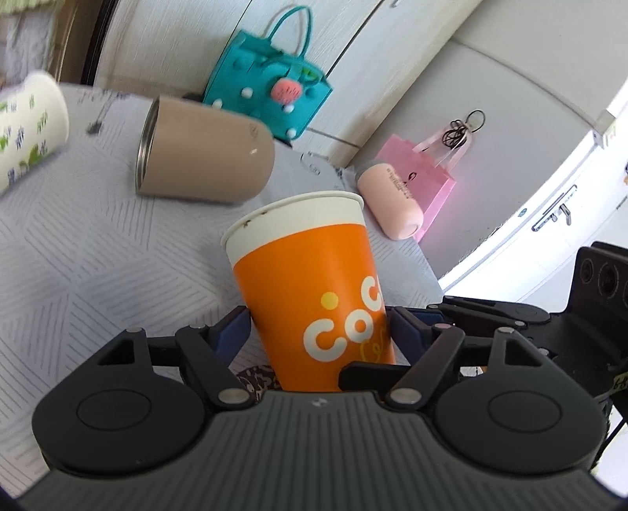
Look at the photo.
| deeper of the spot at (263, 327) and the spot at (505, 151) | The spot at (505, 151) |
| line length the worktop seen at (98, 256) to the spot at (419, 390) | 18.5 centimeters |
